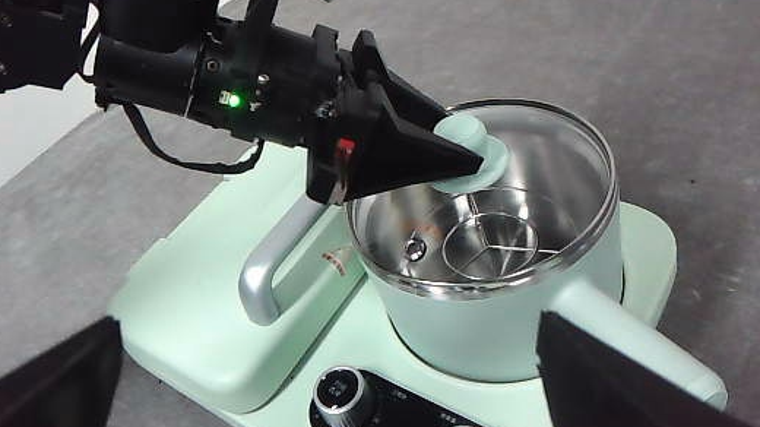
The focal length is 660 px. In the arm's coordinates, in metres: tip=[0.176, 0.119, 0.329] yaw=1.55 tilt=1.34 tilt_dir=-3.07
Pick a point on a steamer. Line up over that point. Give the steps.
Steamer: at (493, 319)
Going straight down, the gripper lands: below the picture
Gap right in the picture: about 0.023 m
Gap up in the picture: about 0.156 m
Picture right, in the arm's axes = (cos(yaw), sin(yaw)) = (cos(1.55), sin(1.55)) = (0.021, 1.000)
Picture up, in the arm's axes = (-sin(yaw), cos(yaw)) = (-1.000, 0.021)
Move = gap right * picture right + gap up * picture up = 0.023 * (0.021, 1.000) + 0.156 * (-1.000, 0.021) = (-0.156, 0.026) m
Target = tip + move = (0.176, 0.119) + (-0.156, 0.026) = (0.020, 0.145) m
Length of the move = sqrt((-0.156)^2 + 0.026^2) = 0.158 m
Already lined up (within 0.02 m)? 0.158 >= 0.02, so no
